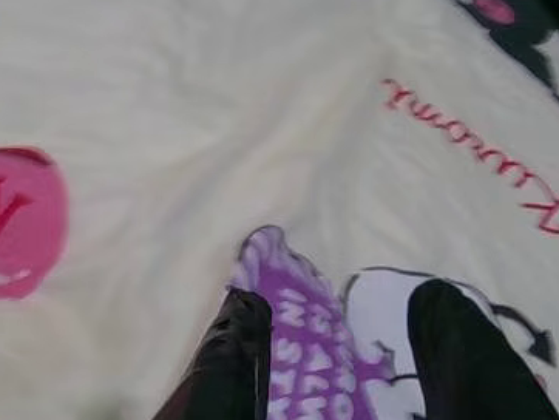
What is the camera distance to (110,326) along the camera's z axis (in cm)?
19.9

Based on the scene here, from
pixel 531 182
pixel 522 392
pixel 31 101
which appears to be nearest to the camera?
pixel 522 392

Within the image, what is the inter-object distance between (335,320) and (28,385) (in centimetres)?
11.1

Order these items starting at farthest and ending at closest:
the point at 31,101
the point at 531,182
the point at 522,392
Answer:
the point at 531,182, the point at 31,101, the point at 522,392

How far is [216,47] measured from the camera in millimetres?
330

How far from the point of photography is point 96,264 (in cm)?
21.1

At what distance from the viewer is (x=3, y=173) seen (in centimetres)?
21.8

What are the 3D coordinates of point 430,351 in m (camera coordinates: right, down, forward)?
(0.023, 0.022, 0.096)

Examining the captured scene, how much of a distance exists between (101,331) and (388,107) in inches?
9.08

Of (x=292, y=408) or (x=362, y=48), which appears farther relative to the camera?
(x=362, y=48)

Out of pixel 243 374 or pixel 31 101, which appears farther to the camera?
pixel 31 101

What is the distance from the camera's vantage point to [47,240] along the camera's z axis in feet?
0.689

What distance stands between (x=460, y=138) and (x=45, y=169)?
0.824 feet

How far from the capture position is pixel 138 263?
0.217 m

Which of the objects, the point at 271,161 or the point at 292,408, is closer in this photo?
the point at 292,408

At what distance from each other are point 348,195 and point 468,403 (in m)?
0.221

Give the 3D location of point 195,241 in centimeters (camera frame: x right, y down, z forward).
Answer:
(-3.0, 1.2, 22.8)

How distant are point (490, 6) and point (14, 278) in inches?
18.16

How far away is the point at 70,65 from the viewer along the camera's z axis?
0.886 ft

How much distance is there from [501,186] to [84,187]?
0.246 metres

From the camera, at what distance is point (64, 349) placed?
7.43 inches

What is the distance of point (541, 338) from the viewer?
30.3cm

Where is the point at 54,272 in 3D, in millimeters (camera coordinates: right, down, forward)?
(-73, 20, 203)
